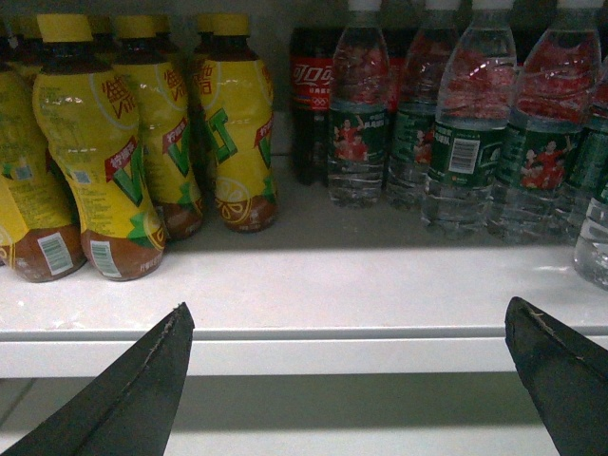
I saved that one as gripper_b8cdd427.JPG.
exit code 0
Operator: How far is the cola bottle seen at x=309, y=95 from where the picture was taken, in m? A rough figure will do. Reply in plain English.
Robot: Somewhere near 0.45m.
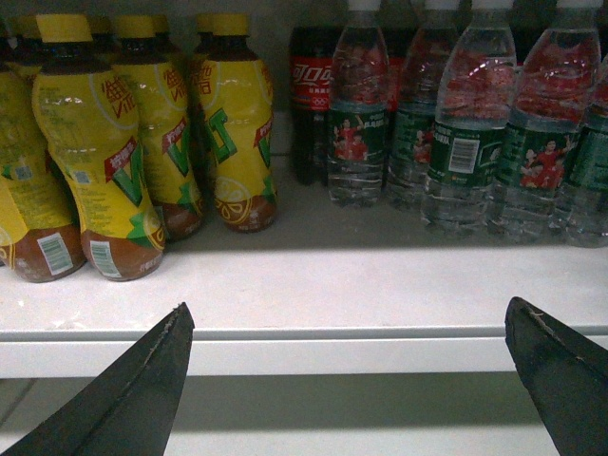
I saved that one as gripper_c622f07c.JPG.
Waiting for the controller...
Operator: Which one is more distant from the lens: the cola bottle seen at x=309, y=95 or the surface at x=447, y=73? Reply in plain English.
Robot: Looks like the cola bottle seen at x=309, y=95.
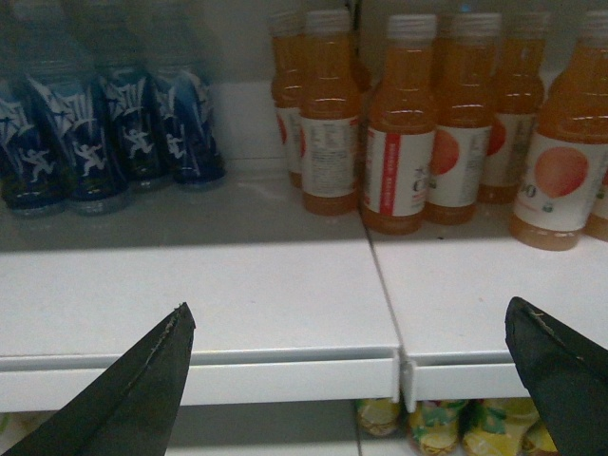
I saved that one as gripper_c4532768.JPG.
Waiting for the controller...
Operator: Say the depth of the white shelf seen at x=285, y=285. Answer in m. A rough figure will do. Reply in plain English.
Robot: Looks like 0.33m.
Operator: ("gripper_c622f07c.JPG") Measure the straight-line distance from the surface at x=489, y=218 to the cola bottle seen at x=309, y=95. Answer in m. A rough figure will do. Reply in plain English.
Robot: approx 0.25m
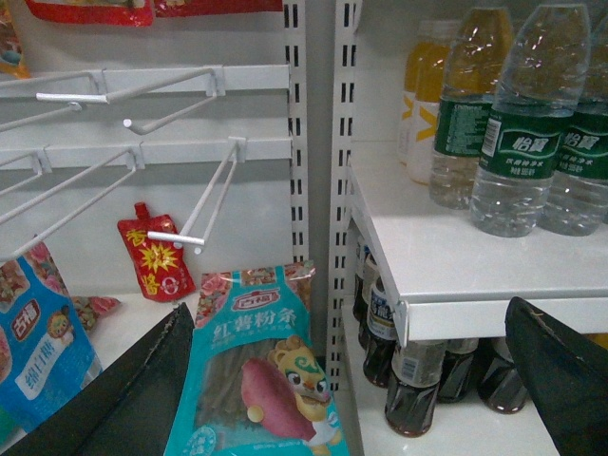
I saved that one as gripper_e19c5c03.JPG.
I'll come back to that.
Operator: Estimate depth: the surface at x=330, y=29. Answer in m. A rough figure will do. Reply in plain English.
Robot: Roughly 0.52m.
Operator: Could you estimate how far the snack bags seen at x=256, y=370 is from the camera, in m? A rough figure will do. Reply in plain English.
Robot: Approximately 0.47m.
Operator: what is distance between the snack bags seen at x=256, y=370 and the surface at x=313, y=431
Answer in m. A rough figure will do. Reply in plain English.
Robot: Around 0.10m.
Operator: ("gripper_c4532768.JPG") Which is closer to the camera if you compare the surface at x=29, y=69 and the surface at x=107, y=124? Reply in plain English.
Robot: The surface at x=29, y=69 is closer.
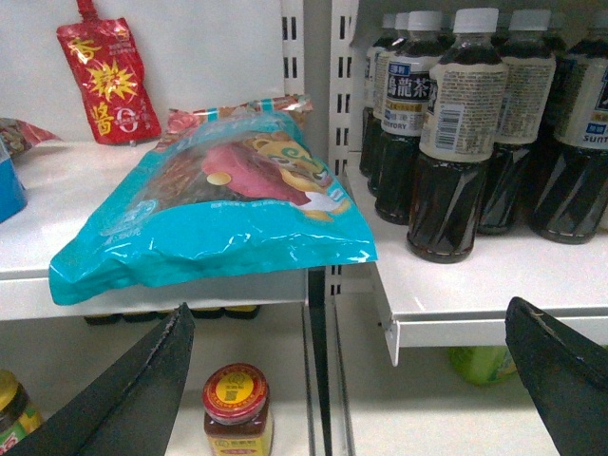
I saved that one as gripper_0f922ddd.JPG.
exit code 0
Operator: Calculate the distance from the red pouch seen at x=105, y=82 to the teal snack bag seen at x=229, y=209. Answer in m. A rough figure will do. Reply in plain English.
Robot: It's about 0.38m.
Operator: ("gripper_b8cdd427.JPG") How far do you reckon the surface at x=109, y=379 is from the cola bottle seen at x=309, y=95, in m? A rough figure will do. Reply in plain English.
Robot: Estimated: 0.43m.
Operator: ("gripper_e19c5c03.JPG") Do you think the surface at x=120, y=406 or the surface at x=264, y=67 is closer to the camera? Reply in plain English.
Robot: The surface at x=120, y=406, I think.
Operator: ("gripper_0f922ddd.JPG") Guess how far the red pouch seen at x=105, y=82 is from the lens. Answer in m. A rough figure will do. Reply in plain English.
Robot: Close to 0.50m.
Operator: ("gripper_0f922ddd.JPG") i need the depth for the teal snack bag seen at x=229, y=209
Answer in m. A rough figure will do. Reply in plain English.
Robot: That's 0.26m.
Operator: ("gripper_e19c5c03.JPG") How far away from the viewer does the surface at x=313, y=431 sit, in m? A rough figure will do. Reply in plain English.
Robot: 0.42m from the camera.
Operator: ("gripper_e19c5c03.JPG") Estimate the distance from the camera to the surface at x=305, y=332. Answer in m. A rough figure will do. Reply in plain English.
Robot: The camera is 0.55m from the surface at x=305, y=332.
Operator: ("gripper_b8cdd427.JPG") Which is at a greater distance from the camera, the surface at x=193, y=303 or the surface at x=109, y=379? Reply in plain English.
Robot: the surface at x=193, y=303
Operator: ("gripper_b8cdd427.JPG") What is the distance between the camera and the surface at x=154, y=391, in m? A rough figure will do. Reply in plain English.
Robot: 0.08m or so.
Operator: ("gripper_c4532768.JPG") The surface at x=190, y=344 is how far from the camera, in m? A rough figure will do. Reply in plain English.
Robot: I'd estimate 0.10m.
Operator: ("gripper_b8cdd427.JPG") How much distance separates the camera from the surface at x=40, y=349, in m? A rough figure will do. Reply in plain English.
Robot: Roughly 0.28m from the viewpoint.
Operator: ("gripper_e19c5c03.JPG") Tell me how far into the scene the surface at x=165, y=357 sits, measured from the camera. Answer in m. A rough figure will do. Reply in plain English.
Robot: Close to 0.08m.
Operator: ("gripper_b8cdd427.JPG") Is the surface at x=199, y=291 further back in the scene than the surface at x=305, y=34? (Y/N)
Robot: N.
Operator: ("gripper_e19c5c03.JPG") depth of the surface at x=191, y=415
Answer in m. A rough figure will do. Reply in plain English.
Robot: Roughly 0.45m.
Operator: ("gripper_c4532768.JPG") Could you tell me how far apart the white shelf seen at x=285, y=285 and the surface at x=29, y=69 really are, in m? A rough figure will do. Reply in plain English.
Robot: I get 0.32m.
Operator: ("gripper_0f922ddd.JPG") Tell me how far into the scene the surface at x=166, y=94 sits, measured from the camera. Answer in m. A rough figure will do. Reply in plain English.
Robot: About 0.53m.
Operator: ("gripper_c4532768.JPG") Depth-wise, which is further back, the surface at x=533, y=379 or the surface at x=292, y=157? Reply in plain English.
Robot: That would be the surface at x=292, y=157.
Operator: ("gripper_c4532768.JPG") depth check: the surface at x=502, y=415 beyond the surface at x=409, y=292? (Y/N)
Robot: Y.
